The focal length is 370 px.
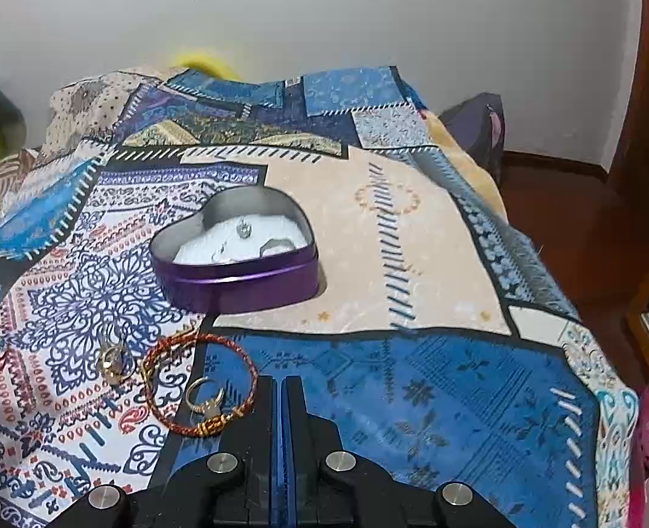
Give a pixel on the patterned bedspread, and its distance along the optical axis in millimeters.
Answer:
[434,391], 150 millimeters

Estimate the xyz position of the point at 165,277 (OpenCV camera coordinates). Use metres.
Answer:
(-0.089, 0.007, 0.196)

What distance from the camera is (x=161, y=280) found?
0.203m

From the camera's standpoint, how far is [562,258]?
3.981 feet

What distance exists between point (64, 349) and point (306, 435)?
0.575 feet

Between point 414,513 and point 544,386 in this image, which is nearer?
point 414,513

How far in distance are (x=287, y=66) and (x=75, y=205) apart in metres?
1.253

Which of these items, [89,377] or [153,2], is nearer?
[89,377]

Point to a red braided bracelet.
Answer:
(161, 355)

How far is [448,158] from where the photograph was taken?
21.54 inches

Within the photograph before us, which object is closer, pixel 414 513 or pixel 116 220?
pixel 414 513

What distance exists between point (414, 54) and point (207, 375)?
1.509 meters

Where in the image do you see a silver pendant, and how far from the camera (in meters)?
(243, 227), 0.241 meters

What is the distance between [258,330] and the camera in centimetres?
19.1

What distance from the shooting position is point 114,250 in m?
0.258

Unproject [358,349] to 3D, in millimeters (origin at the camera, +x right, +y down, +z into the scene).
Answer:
(17, 40, 175)

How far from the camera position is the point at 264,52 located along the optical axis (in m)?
1.271

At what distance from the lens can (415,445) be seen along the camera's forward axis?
0.132 m

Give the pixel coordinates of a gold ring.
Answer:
(205, 394)

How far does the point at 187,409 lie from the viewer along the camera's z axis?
156 mm

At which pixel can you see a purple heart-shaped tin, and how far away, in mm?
(246,283), 195 mm

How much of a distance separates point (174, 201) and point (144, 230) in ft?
0.123
